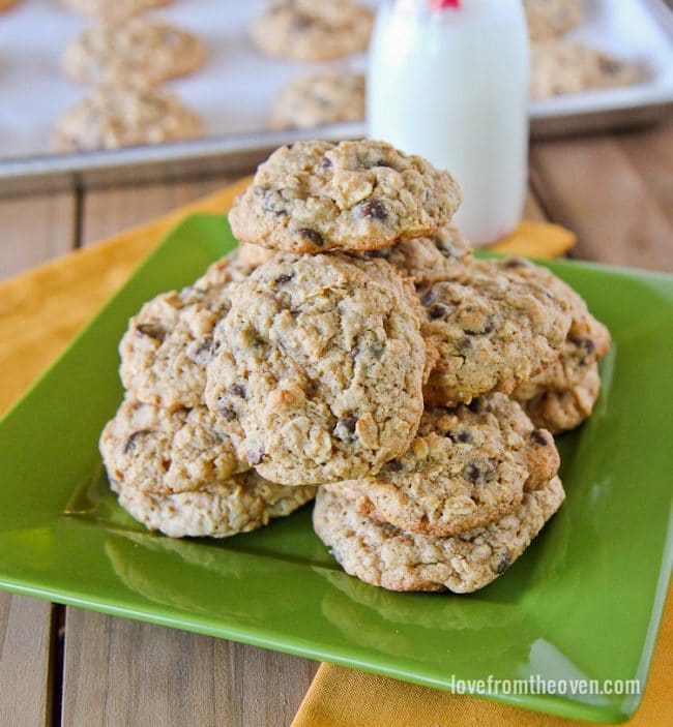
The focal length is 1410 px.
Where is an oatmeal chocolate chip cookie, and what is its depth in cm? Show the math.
Pixel: (431, 552)
Opposite edges: (325, 544), (538, 532)
Span in pixels = √((538 - 325)² + (544 - 532)²) = 213 px
Physical span ≈ 6.4 cm
Distance = focal length · physical span / span in pixels = 1410 · 6.4 / 213 = 42.4 cm
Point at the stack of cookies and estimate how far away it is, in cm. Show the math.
Pixel: (362, 372)
Opposite edges: (130, 327), (582, 418)
Span in pixels = √((582 - 130)² + (418 - 327)²) = 461 px
Physical span ≈ 13.8 cm
Distance = focal length · physical span / span in pixels = 1410 · 13.8 / 461 = 42.2 cm
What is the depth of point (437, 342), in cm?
43.2
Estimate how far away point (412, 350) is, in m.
0.408
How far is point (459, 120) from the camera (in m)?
0.595
